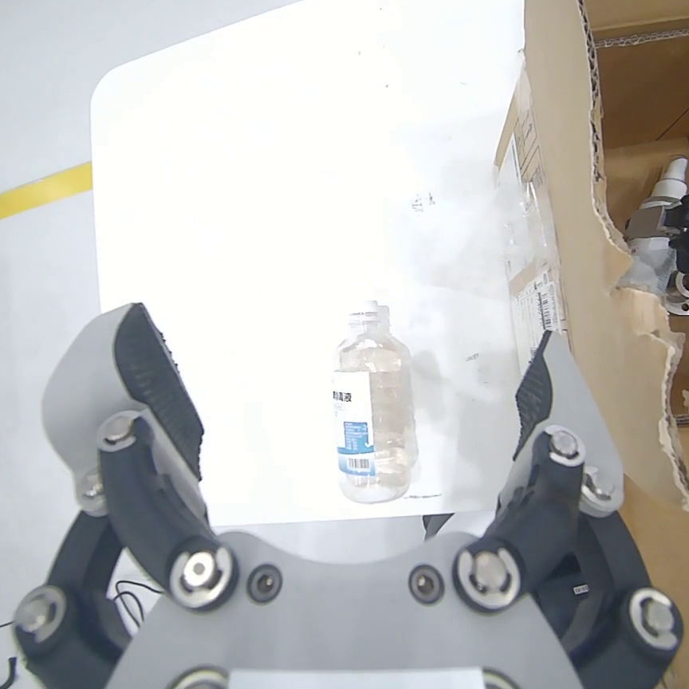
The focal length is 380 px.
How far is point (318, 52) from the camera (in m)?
0.435
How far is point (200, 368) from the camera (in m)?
0.442
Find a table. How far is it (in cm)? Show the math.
Position in the image: (252, 169)
Edges: (305, 1), (327, 520)
Size in the image = sqrt((327 - 305)^2 + (520 - 1)^2) = 519 px
True size: about 60.2 cm
Distance = focal length * true size / size in the image = 380 * 60.2 / 519 = 44.1 cm
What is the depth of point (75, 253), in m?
1.234
